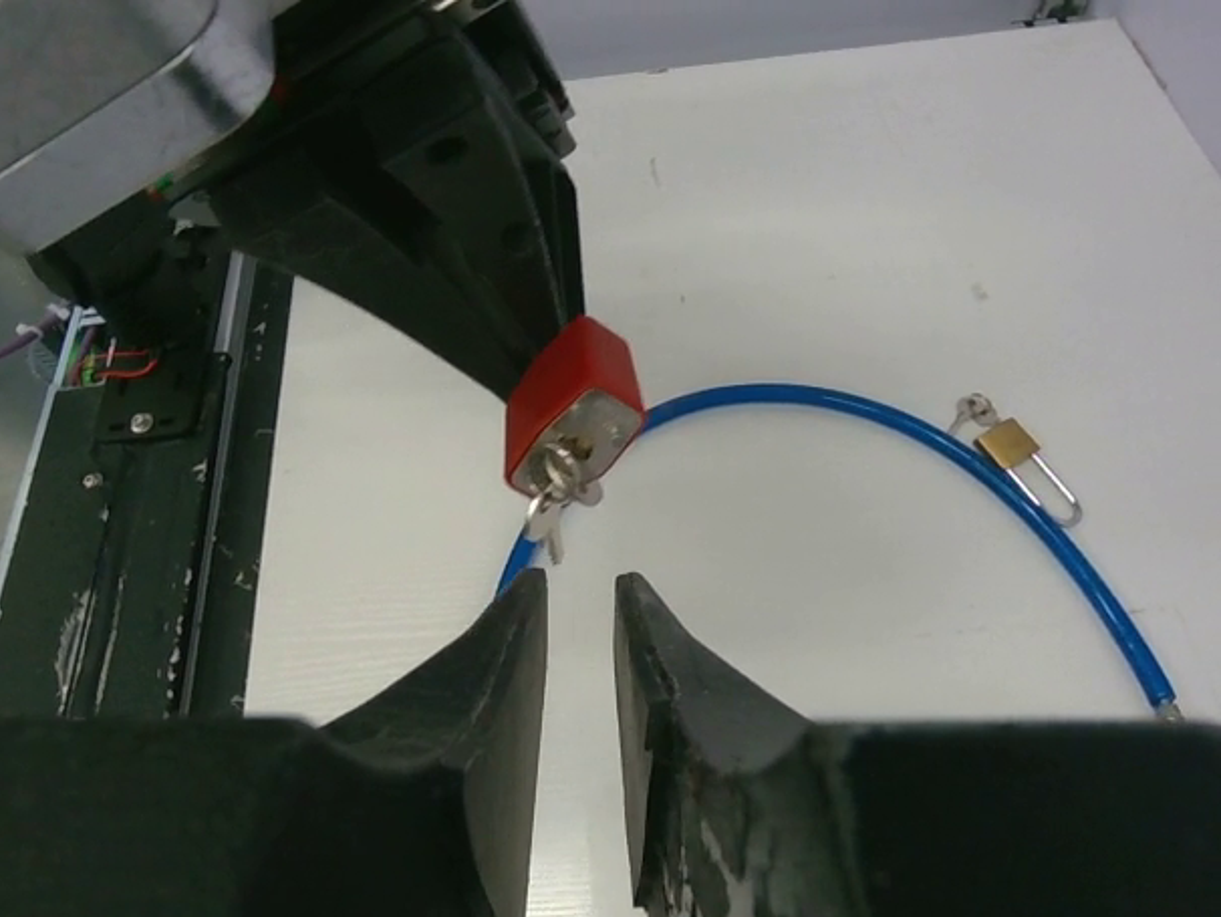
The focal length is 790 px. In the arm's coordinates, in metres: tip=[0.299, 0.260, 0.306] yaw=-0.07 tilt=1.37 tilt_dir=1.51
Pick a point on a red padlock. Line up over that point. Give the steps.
Red padlock: pixel (579, 402)
Going straight down, the gripper lands at: (621, 802)
Error right in the image ≈ 0.000 m
Error up in the image ≈ 0.039 m
Image right, in the arm's axes = (cos(yaw), sin(yaw)) = (cos(-0.07), sin(-0.07)) = (0.998, -0.070)
Image up, in the arm's axes = (-sin(yaw), cos(yaw)) = (0.070, 0.998)
Move = error right × image right + error up × image up = 0.000 × (0.998, -0.070) + 0.039 × (0.070, 0.998) = (0.003, 0.039) m
Goal = tip + move = (0.299, 0.260) + (0.003, 0.039) = (0.302, 0.299) m
Distance to move = √(0.003² + 0.039²) = 0.039 m
Lined up before the move (within 0.02 m)? 0.039 ≥ 0.02, so no
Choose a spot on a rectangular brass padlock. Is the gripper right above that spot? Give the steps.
Rectangular brass padlock: pixel (1008, 444)
Going straight down, the gripper lands at: (621, 802)
Error right in the image ≈ 0.241 m
Error up in the image ≈ 0.200 m
Image right, in the arm's axes = (cos(yaw), sin(yaw)) = (cos(-0.07), sin(-0.07)) = (0.998, -0.070)
Image up, in the arm's axes = (-sin(yaw), cos(yaw)) = (0.070, 0.998)
Move = error right × image right + error up × image up = 0.241 × (0.998, -0.070) + 0.200 × (0.070, 0.998) = (0.255, 0.183) m
Goal = tip + move = (0.299, 0.260) + (0.255, 0.183) = (0.554, 0.443) m
Distance to move = √(0.255² + 0.183²) = 0.314 m
Lined up (within 0.02 m)? 0.314 ≥ 0.02, so no
